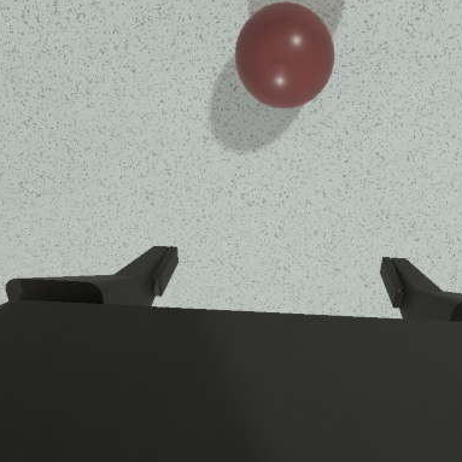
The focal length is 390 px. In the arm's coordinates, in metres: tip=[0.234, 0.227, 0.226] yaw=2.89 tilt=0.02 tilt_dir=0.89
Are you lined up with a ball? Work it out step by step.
Ball: pixel (285, 54)
Going straight down, the gripper lands at: (287, 132)
Gap right in the picture ≈ -0.002 m
Gap up in the picture ≈ 0.053 m
Picture right, in the arm's axes = (cos(yaw), sin(yaw)) = (cos(2.89), sin(2.89)) = (-0.969, 0.249)
Picture up, in the arm's axes = (-sin(yaw), cos(yaw)) = (-0.249, -0.969)
Move = gap right × picture right + gap up × picture up = -0.002 × (-0.969, 0.249) + 0.053 × (-0.249, -0.969) = (-0.011, -0.052) m
Goal = tip + move = (0.234, 0.227) + (-0.011, -0.052) = (0.223, 0.175) m
Distance to move = √((-0.011)² + (-0.052)²) = 0.053 m
Lined up (within 0.02 m)? 0.053 ≥ 0.02, so no
